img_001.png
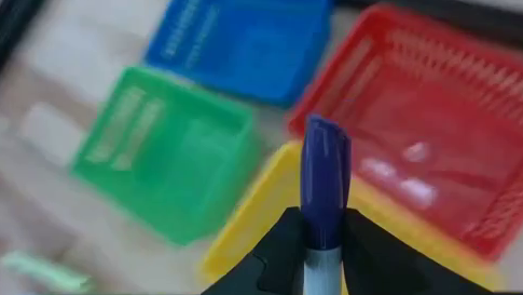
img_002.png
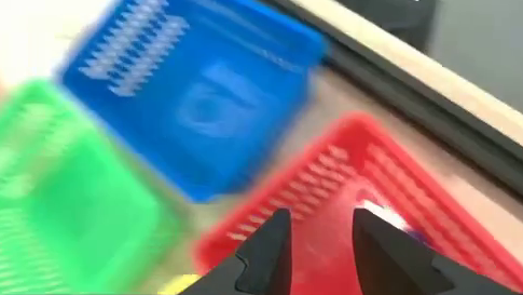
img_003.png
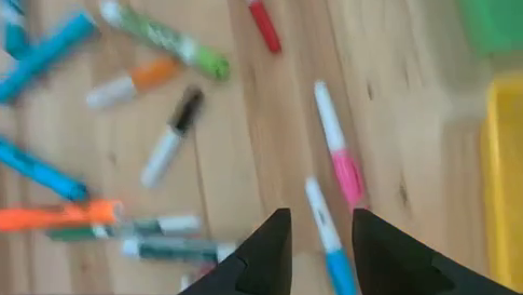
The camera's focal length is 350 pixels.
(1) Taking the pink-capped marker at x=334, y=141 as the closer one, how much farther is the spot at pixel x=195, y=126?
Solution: About 4 cm
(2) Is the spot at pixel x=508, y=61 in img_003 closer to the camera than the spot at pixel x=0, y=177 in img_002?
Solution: Yes
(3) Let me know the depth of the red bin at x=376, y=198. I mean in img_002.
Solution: About 21 cm
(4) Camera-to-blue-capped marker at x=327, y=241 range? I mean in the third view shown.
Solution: About 23 cm
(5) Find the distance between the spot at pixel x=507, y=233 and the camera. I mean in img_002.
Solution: About 18 cm
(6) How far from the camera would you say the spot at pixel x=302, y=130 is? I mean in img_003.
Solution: About 26 cm
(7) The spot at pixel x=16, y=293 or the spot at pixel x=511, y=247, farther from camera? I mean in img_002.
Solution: The spot at pixel x=16, y=293
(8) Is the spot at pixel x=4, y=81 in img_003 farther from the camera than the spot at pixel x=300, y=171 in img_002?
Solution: Yes
